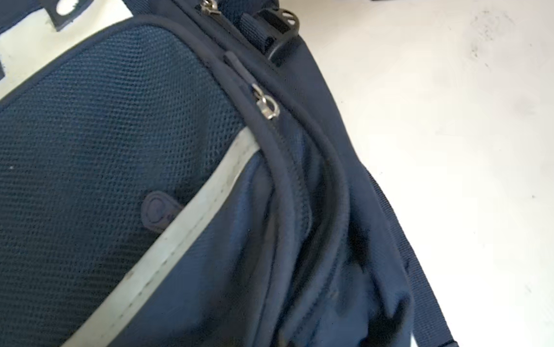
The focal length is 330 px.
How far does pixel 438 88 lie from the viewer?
268mm

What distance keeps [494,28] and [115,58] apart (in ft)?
0.979

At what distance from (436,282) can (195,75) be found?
0.663ft

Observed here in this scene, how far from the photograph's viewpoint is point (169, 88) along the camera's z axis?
5.50 inches

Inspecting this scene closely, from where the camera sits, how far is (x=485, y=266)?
0.232 meters

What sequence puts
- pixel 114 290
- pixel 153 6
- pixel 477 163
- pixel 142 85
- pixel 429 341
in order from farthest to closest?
pixel 477 163, pixel 429 341, pixel 153 6, pixel 142 85, pixel 114 290

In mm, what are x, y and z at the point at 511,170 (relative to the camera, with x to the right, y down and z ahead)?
(173, -2, 251)

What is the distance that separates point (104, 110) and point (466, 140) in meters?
0.248

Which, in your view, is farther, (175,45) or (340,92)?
(340,92)

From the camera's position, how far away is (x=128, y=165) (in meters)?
0.131

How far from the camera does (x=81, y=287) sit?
0.399 ft

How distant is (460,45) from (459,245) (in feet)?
0.509

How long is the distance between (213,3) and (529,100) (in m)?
0.251

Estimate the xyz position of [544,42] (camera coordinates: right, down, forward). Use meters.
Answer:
(0.220, -0.101, 0.282)

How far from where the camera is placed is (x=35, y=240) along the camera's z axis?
0.414ft

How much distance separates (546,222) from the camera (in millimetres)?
242

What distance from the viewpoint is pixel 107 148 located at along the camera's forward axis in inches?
5.28

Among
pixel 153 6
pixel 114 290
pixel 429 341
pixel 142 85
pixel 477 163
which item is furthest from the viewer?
pixel 477 163

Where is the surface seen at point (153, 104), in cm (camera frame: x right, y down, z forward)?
(-5.4, -2.8, 13.8)

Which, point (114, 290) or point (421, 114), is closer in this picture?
point (114, 290)

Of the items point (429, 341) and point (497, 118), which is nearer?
point (429, 341)

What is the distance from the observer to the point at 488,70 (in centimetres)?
27.3

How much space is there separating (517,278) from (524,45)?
178mm
